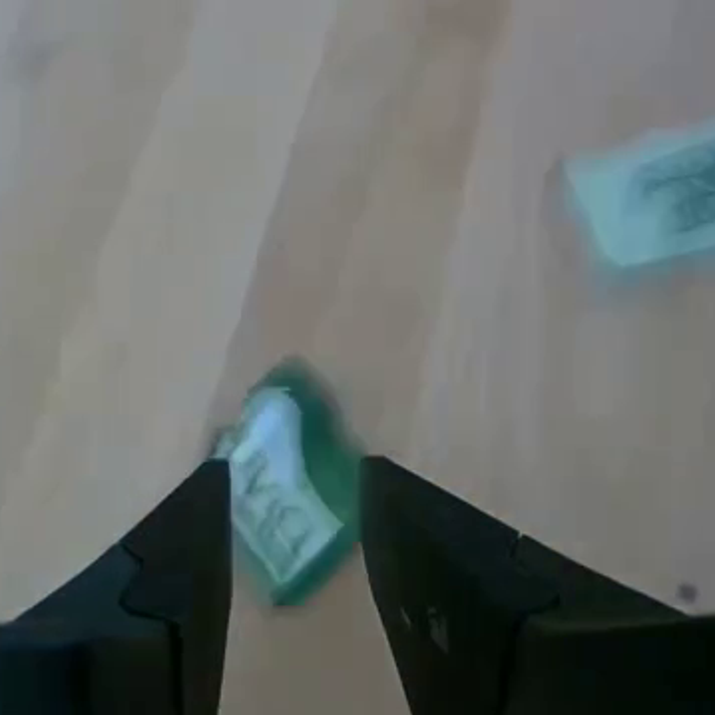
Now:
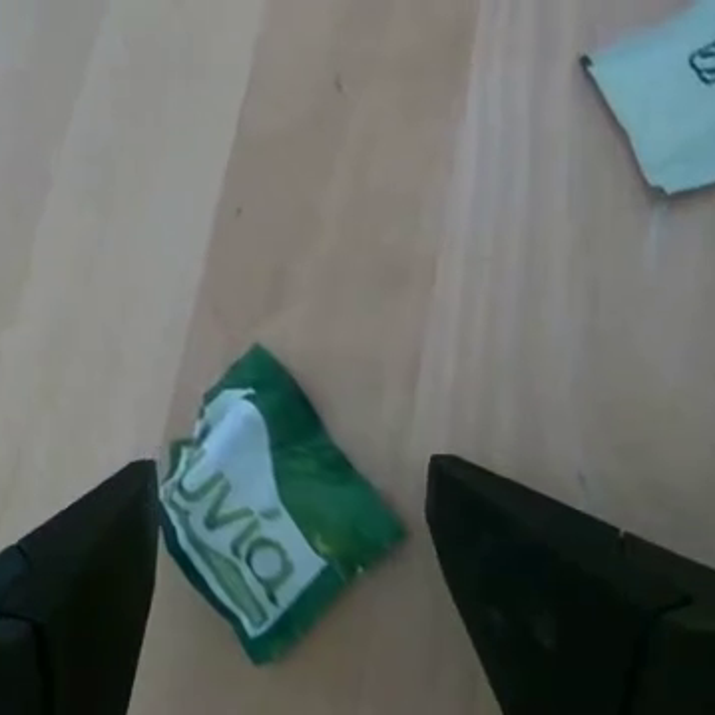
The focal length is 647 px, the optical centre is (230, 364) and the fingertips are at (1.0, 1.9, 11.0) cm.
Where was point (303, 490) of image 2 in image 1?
[326, 470]
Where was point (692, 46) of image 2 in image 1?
[638, 163]
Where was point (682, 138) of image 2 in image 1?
[628, 228]
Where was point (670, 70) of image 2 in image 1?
[622, 177]
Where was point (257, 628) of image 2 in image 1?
[283, 576]
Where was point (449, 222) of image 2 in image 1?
[449, 275]
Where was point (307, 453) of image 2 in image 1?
[331, 441]
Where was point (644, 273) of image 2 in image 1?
[594, 325]
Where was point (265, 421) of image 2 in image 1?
[300, 413]
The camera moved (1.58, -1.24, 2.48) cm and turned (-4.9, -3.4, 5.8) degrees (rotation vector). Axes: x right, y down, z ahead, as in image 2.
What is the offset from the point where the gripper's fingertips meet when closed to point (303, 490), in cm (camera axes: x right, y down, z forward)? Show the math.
In image 1: (326, 470)
Lens distortion: small
Corrected for the turn = (326, 470) rotated by (4.9, 3.4, -5.8) degrees = (372, 403)
Parallax in y = 403 - 490 = -87 px
Pixels from centre = 403 - 364 = 39 px
Depth = (focal length * move down - pixels from centre * move ahead) / parallax = (647 * (-1.24) - 39 * 2.48) / (-87) = (-802.28 - 96.72) / (-87) = -899 / (-87) = 10.3 cm
Right of the camera = (x - centre x) * depth / focal length = (303 - 230) * 10.3 / 647 = 1.2 cm
Down from the camera = (y - centre y) * depth / focal length = (490 - 364) * 10.3 / 647 = 2.0 cm
Offset = (right, down, depth) - fingertips = (1.2, 2.0, 10.3) - (1.0, 1.9, 11.0) = (0.2, 0.1, -0.7) cm
Between the fingers? yes
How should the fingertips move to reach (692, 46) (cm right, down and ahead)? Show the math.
In image 1: (638, 163)
Lens distortion: small
Corrected for the turn = (638, 163) rotated by (4.9, 3.4, -5.8) degrees = (682, 45)
Parallax in x = 682 - 692 = -10 px
Pixels from centre = 682 - 230 = 452 px
Depth = (focal length * move right - pixels from centre * move ahead) / parallax = (647 * 1.58 - 452 * 2.48) / (-10) = (1022.26 - 1120.96) / (-10) = -98.7 / (-10) = 9.9 cm
Right of the camera = (x - centre x) * depth / focal length = (692 - 230) * 9.9 / 647 = 7.1 cm
Down from the camera = (y - centre y) * depth / focal length = (46 - 364) * 9.9 / 647 = -4.9 cm
Offset = (right, down, depth) - fingertips = (7.1, -4.9, 9.9) - (1.0, 1.9, 11.0) = (6.1, -6.8, -1.1) cm
Between the fingers? no
